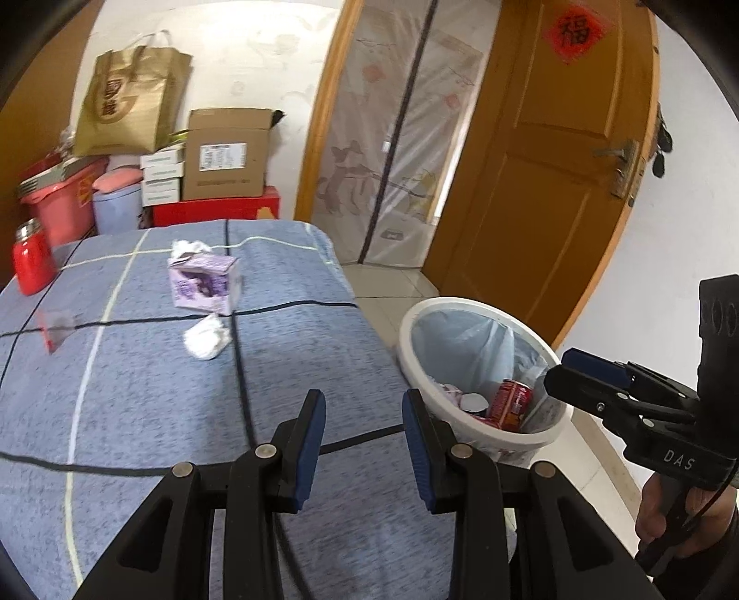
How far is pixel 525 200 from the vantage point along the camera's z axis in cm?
84.7

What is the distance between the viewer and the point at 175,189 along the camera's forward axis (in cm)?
59.3

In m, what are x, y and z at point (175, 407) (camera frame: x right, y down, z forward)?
(-0.145, 0.064, 0.173)

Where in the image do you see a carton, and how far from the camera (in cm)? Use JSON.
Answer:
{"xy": [205, 285], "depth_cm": 24.5}

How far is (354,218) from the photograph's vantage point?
136.6 cm

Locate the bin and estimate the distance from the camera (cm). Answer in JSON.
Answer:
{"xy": [480, 369], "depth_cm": 41.8}

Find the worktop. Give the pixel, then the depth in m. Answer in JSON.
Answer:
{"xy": [138, 392], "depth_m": 0.170}

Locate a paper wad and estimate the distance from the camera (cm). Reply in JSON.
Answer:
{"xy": [206, 339], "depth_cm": 20.6}

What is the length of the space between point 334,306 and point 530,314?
0.754m

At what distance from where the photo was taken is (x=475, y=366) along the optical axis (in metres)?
0.419

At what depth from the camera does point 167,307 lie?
0.830 feet

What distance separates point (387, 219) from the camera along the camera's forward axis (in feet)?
4.680

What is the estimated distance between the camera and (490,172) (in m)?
1.066

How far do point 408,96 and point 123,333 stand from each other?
140.3cm

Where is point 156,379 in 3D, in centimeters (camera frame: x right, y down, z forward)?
(-17.4, 4.7, 18.5)

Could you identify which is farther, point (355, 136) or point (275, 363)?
point (355, 136)

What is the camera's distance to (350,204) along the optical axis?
130.2cm

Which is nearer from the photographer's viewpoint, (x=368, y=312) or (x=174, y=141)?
(x=174, y=141)

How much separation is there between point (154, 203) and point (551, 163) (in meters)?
1.243

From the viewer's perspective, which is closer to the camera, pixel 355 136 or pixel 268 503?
pixel 268 503

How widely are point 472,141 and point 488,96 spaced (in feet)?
0.916
